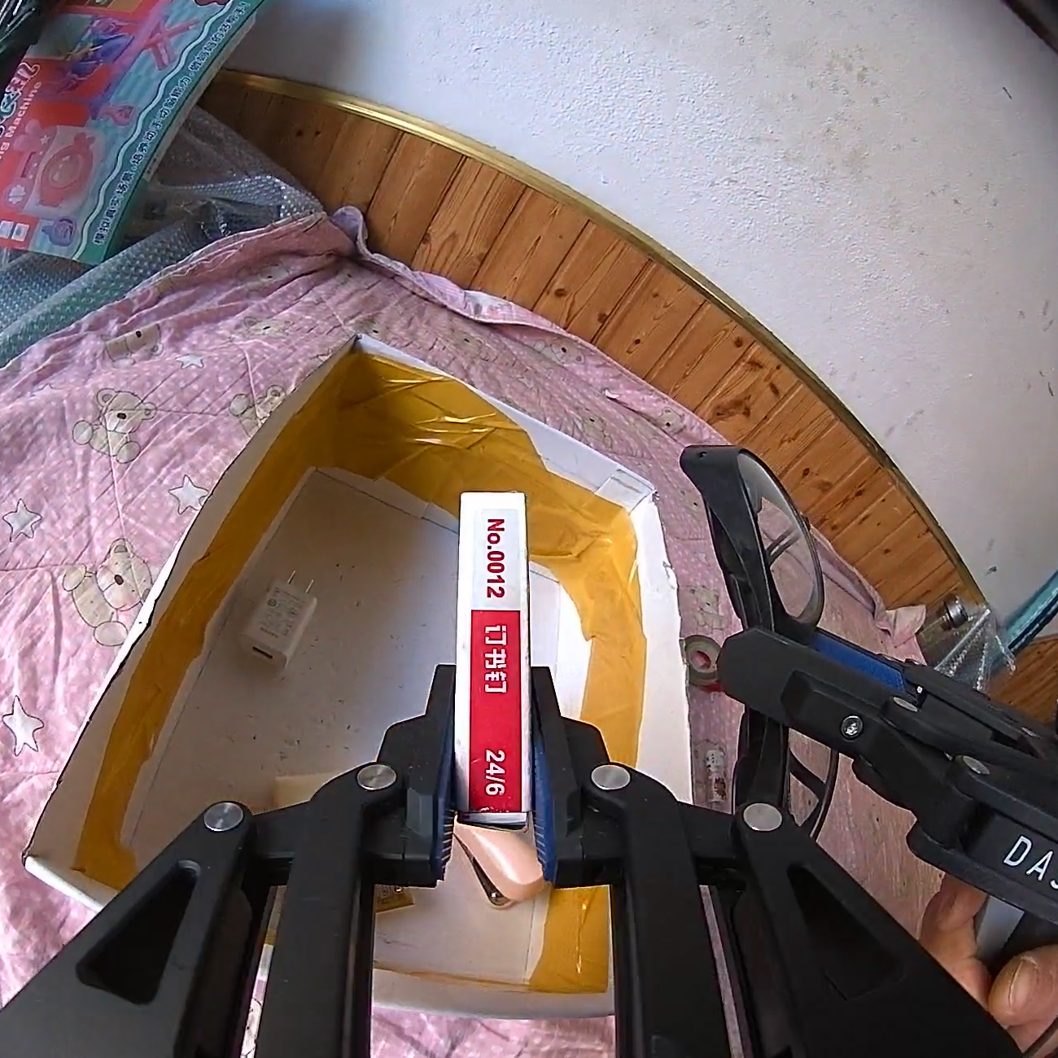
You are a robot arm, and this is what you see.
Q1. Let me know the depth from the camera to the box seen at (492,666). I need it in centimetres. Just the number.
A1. 9.6

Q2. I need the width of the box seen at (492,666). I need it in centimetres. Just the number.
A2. 1.4

